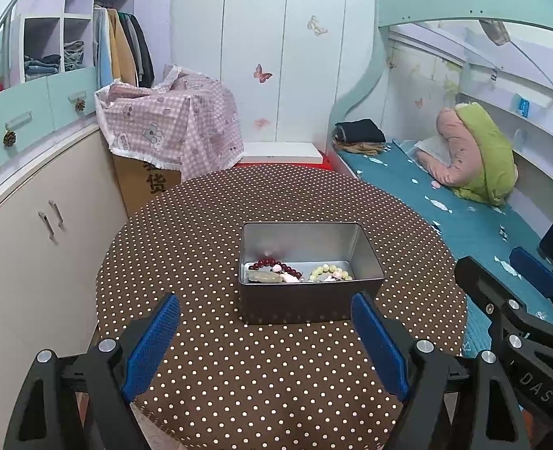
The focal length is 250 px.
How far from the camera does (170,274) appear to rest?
0.305 meters

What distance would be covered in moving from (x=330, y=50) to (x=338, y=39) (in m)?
0.108

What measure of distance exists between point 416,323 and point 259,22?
1.783 meters

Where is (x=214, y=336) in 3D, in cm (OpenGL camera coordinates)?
(-6.6, -11.8, -24.0)

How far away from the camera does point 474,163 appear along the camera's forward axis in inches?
42.68

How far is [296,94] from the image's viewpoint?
158.7cm

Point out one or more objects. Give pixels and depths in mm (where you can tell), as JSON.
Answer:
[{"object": "dark red bead bracelet", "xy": [267, 262]}, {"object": "pale green bead bracelet", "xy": [329, 271]}, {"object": "white cabinet", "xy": [34, 216]}, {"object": "open metal tin", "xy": [309, 237], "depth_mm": 309}, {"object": "brown polka-dot cloth", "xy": [202, 241], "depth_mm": 364}]

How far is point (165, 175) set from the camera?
107.0 centimetres

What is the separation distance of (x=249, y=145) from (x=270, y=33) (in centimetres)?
83.1

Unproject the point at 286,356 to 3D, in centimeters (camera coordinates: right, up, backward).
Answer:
(1.1, -13.3, -22.7)

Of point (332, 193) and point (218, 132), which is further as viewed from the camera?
point (218, 132)

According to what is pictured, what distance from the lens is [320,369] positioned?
21.5 centimetres

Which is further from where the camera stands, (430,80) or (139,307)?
(430,80)

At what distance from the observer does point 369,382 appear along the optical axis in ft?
0.659

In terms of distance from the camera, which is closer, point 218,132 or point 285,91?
point 218,132

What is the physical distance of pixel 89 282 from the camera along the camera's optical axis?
0.810 meters

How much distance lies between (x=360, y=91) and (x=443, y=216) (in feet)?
3.582

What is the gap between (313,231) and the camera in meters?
0.304
